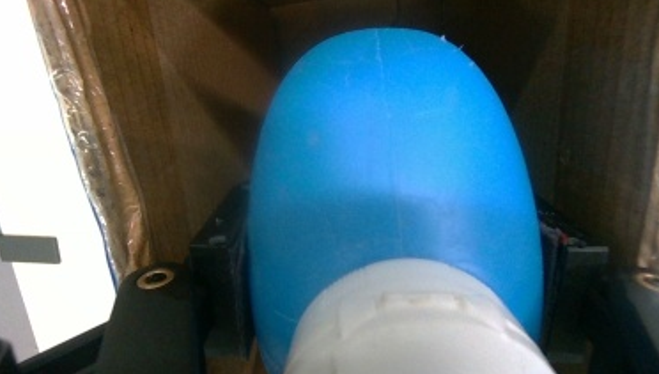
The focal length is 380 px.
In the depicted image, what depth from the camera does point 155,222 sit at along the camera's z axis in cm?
7.0

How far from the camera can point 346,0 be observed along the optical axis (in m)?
0.214

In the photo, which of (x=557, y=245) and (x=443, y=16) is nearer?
(x=557, y=245)

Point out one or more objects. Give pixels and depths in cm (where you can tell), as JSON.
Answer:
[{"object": "blue bottle", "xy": [388, 187], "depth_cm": 6.9}, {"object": "white cap", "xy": [415, 330]}]

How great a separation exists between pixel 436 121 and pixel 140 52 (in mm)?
64

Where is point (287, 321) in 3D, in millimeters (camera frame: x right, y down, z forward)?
(-8, 26, 75)

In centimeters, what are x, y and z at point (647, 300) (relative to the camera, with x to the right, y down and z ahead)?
(5.1, 1.8, 6.1)

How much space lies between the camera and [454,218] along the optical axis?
69 mm

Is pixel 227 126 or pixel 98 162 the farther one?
pixel 227 126

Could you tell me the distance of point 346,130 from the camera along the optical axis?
0.072 metres

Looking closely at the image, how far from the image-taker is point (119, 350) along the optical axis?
5.4 cm

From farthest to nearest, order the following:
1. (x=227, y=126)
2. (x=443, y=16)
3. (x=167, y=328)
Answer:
(x=443, y=16), (x=227, y=126), (x=167, y=328)

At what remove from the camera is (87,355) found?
68 mm

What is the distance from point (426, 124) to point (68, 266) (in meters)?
0.321

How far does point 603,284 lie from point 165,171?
0.093m

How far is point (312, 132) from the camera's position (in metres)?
0.073

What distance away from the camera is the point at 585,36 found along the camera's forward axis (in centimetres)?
8.5

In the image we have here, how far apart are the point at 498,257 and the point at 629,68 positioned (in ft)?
0.147
